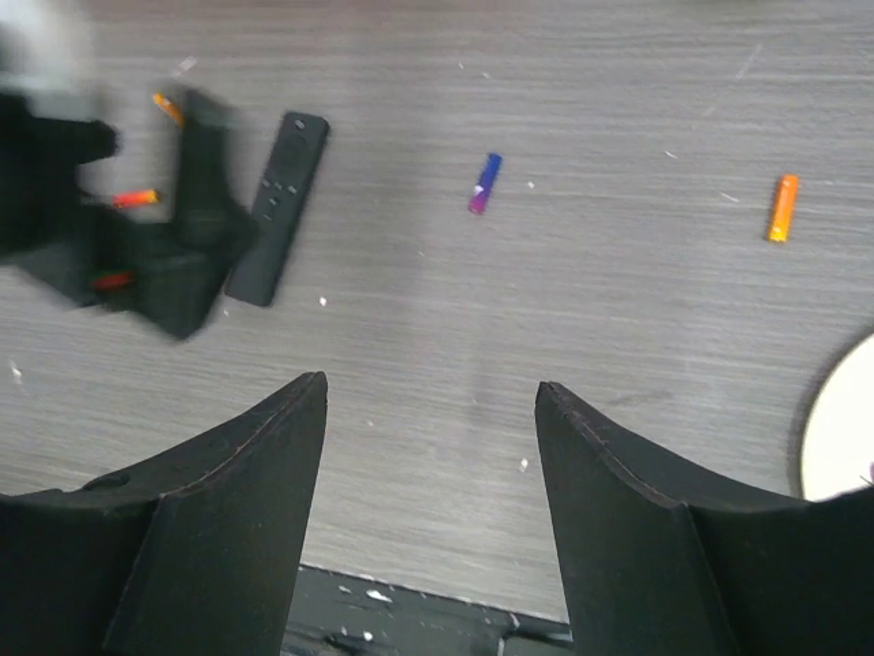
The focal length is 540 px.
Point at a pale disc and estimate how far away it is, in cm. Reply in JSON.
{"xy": [840, 431], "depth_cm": 31.7}
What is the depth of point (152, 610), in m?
0.064
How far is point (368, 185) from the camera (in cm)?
40.1
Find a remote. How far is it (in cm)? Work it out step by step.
Pixel: (280, 205)
Edges: (246, 303), (309, 115)
Apparent span = √((309 - 246)² + (303 - 115)²) = 198 px
True span ≈ 15.0 cm
Distance from the camera = focal length × true span / apparent span = 540 × 15.0 / 198 = 40.9 cm
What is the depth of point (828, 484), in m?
0.315
